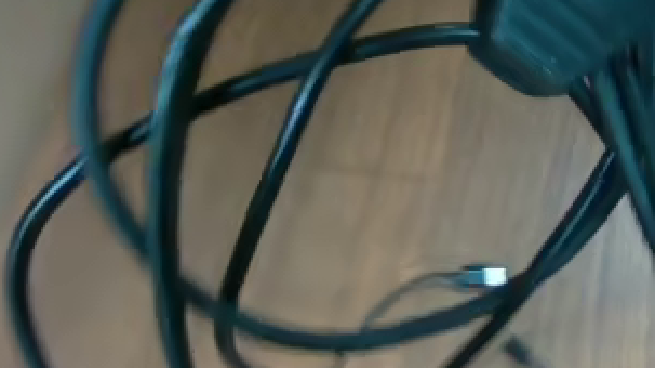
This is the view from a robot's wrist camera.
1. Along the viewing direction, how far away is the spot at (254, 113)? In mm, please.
621 millimeters
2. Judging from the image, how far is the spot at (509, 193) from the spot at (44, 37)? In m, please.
0.480 meters
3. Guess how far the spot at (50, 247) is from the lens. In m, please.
0.632 meters
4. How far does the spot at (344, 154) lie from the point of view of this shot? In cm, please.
56.1 centimeters
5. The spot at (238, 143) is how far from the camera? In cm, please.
61.0 centimeters
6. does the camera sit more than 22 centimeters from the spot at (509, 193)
Yes
